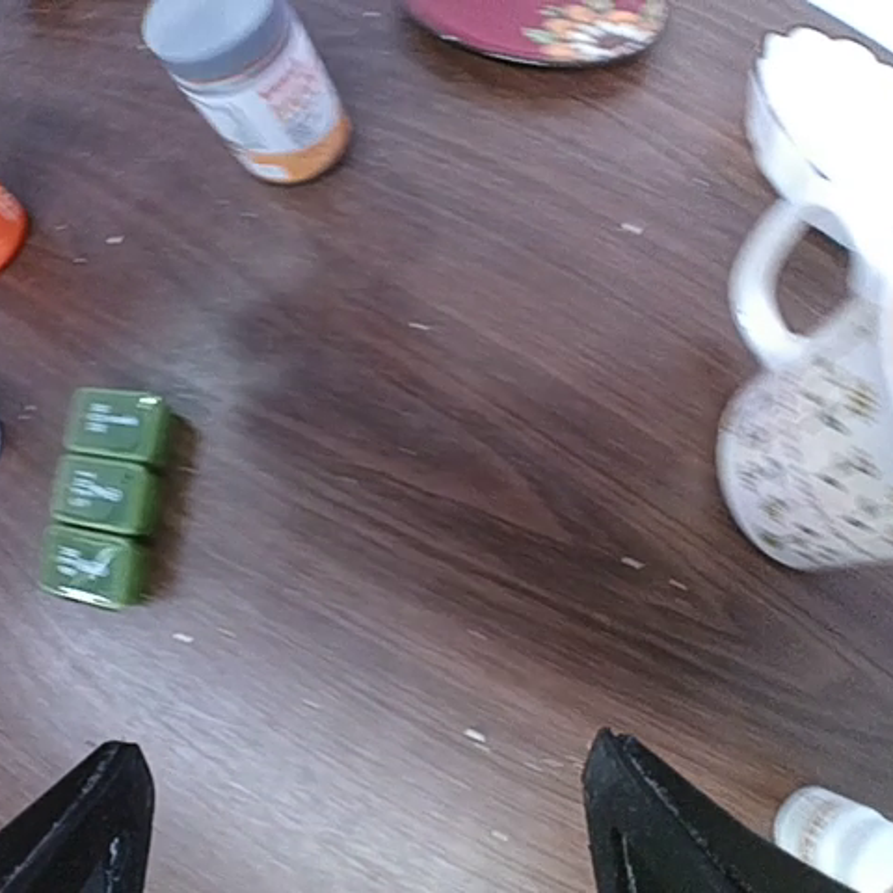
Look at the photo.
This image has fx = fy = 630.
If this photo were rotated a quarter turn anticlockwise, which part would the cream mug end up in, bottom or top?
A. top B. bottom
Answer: A
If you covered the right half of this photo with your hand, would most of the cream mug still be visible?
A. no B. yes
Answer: A
